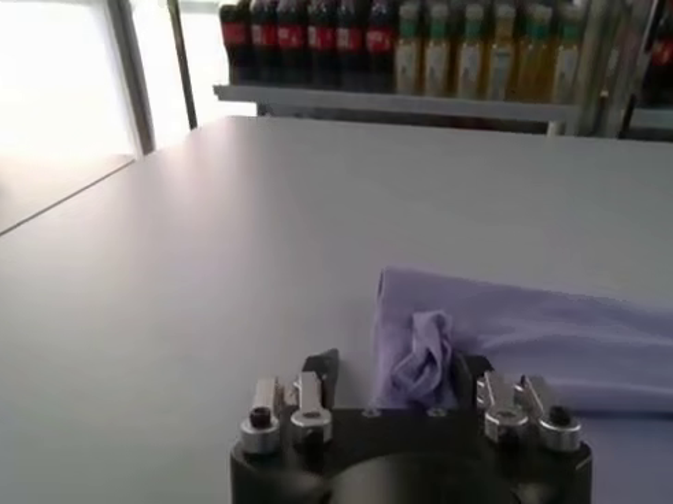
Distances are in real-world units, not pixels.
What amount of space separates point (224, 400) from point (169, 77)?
189.9 centimetres

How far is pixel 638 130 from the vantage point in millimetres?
1111

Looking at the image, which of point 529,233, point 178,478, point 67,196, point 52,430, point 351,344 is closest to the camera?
point 178,478

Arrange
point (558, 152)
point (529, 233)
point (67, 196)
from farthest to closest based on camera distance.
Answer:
point (558, 152) > point (67, 196) > point (529, 233)

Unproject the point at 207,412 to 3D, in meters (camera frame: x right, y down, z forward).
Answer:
(-0.059, 0.074, 0.210)

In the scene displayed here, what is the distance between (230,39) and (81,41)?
112.4 centimetres

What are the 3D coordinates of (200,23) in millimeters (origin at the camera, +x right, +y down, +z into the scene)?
(-452, -766, 1558)

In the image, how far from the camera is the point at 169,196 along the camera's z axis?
420mm

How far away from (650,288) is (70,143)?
2.351 metres

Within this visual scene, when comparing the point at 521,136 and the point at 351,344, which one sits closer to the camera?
the point at 351,344

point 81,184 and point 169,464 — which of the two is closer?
point 169,464

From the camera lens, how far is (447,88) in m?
1.059

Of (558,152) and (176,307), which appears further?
(558,152)

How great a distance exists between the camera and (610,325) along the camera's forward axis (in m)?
0.247

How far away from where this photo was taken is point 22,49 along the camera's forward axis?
1.945m

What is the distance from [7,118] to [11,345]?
235.4cm

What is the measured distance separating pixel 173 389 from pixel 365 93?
0.978 metres

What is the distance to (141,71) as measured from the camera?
183.3 centimetres

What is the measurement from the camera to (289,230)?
366 mm

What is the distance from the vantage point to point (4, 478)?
0.185 meters

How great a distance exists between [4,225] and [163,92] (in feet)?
5.544

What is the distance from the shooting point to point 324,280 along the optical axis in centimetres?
30.5

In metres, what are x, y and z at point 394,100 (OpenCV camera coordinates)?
(0.139, -0.360, 1.076)
